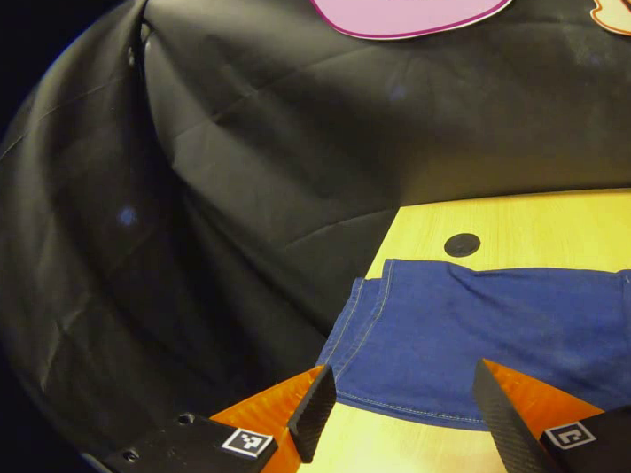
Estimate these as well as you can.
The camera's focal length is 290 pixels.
Q1. I'd like the distance from the camera to the yellow wooden table located at (586,226).
A1. Its depth is about 26.6 cm.

Q2. For the log: distance between the surface at (525,75) and the yellow wooden table located at (586,226)?
A2. Close to 26.7 cm.

Q3. What's farther from the viewpoint: the surface at (465,353) or the surface at (249,97)?
A3. The surface at (249,97), I'd say.

Q4. Find the depth of the surface at (346,189).
A4. That's 53.9 cm.

Q5. Taking depth into account, what's the distance between the surface at (249,97) and the surface at (465,353)?
A5. Roughly 57.9 cm in a straight line.

Q6. From the camera's point of view, is the surface at (386,464) or the surface at (324,213) farther away?
A6. The surface at (324,213).

Q7. Taking depth into account, what's the distance between the surface at (483,81) and the surface at (386,464)?
A7. About 53.5 cm.

Q8. For this image, determine the depth of the surface at (525,75).
A8. Estimated at 24.6 cm.

